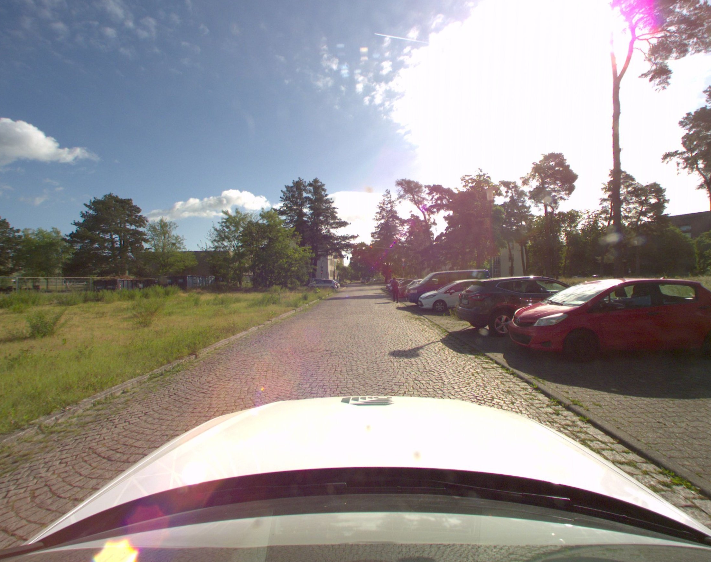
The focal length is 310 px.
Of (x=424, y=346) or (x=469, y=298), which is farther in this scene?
(x=469, y=298)

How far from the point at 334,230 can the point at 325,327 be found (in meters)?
54.8

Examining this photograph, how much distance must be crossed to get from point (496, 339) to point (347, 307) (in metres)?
9.81

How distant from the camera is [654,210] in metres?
53.7

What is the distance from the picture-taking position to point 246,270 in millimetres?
36771

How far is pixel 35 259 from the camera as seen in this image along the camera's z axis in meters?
64.6

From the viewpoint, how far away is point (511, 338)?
669 cm

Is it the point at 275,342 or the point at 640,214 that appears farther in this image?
the point at 640,214

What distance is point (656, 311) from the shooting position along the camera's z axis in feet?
18.3

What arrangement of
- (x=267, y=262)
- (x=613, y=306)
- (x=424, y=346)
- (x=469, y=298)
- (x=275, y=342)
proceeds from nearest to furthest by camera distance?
(x=613, y=306) → (x=424, y=346) → (x=275, y=342) → (x=469, y=298) → (x=267, y=262)

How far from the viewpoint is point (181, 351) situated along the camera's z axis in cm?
652

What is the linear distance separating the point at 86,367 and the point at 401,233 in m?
76.9

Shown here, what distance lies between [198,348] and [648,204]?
71.3m

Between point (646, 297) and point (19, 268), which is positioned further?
point (19, 268)

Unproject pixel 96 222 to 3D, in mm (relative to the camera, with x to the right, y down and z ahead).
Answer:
(-48675, -10798, 59717)

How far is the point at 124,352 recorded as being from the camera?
6662 millimetres

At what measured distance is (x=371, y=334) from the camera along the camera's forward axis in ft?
27.9

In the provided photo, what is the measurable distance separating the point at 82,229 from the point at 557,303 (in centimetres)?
7628

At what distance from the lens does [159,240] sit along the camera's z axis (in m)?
63.2

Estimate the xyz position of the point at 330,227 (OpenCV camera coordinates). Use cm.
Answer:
(-476, -1010, 6011)

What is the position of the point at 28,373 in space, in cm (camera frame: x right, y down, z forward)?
(-530, 147, 520)

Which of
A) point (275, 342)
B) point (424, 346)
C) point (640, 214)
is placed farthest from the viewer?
point (640, 214)

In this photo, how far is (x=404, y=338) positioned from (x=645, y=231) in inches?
2654
